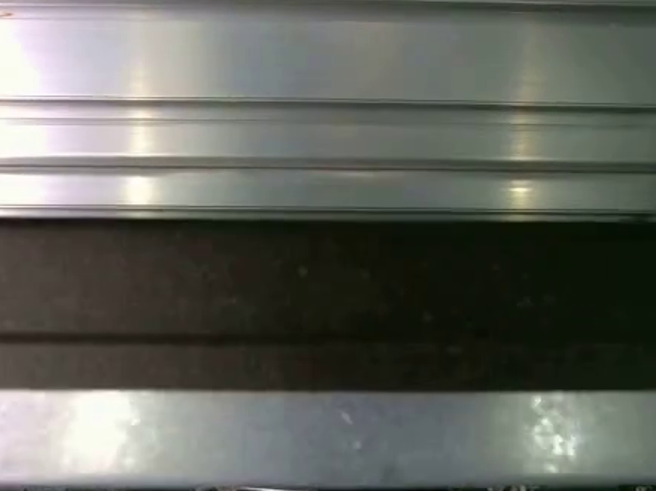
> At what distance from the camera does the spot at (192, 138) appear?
22.0 centimeters
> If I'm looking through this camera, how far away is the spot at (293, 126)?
22.1 centimeters
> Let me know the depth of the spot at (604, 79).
21.9 centimeters
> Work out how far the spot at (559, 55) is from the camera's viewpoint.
21.9 centimeters
